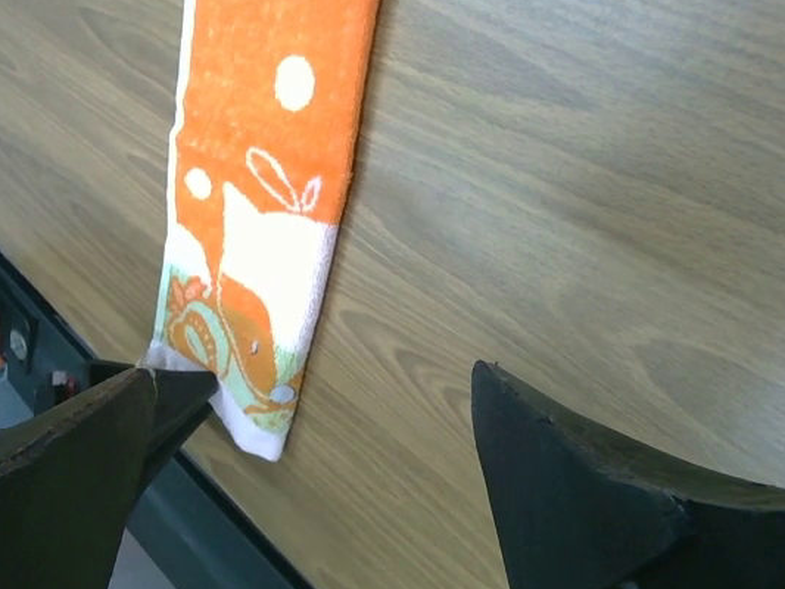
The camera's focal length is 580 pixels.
In image terms, is the towel at pixel (277, 30) left of the end effector? (yes/no)
yes

Advance the TCP 0.1 m along its approach direction: would it remain short of the towel at pixel (277, 30)? (yes/no)
yes

